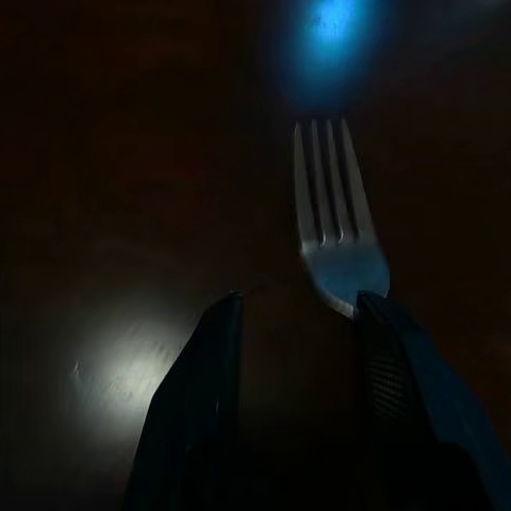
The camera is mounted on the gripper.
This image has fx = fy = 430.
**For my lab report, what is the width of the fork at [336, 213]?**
approx. 2.2 centimetres

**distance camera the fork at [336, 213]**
approx. 12.4 centimetres

